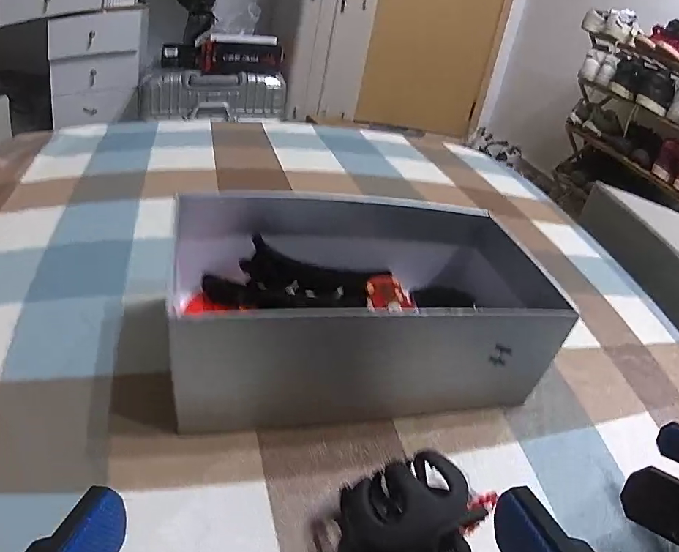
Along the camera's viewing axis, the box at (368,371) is 17.6 centimeters out.
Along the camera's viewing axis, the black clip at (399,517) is 13.0 centimeters out.
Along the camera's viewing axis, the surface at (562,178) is 165.1 centimeters out.
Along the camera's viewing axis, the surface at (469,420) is 21.0 centimeters out.
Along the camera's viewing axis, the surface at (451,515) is 13.3 centimeters out.
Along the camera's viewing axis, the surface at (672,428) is 17.2 centimeters out.
